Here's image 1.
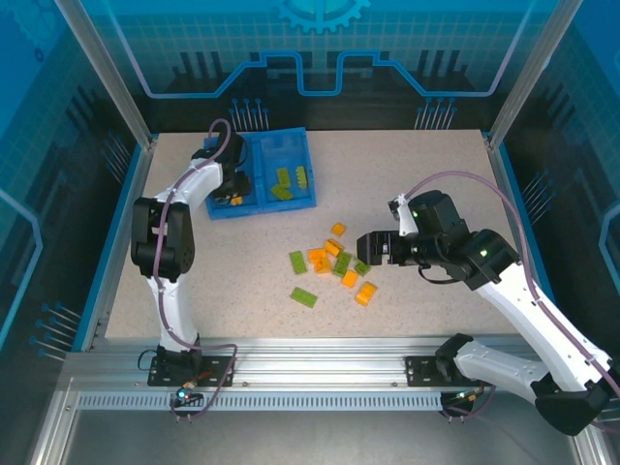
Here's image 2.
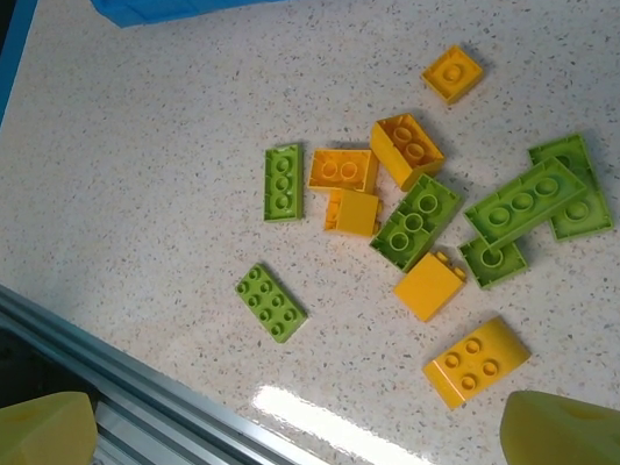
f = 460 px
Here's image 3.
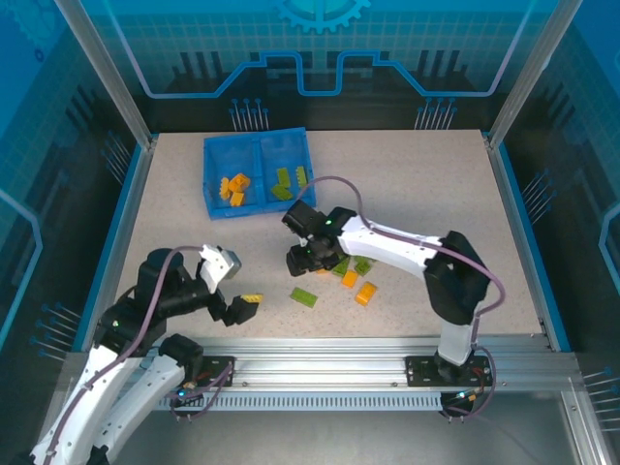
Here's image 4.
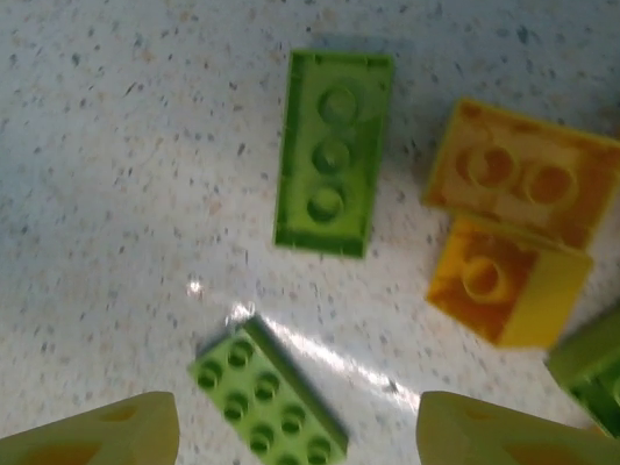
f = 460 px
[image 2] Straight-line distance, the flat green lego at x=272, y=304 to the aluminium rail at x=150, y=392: 0.17 m.
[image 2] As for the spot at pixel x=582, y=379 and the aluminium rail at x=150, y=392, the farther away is the aluminium rail at x=150, y=392.
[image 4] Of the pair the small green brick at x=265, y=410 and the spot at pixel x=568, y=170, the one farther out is the small green brick at x=265, y=410.
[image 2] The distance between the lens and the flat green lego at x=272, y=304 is 0.37 m.
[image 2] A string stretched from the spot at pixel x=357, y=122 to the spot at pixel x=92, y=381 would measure 0.37 m.
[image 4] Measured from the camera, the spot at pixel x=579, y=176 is 0.13 m away.
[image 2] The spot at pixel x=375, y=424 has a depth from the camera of 0.33 m.
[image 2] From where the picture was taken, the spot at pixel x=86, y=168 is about 0.52 m away.
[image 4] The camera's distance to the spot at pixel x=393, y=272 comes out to 0.16 m.
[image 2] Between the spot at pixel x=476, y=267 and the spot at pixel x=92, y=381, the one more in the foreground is the spot at pixel x=476, y=267.
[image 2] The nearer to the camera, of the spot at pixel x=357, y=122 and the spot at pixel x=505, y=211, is the spot at pixel x=505, y=211.
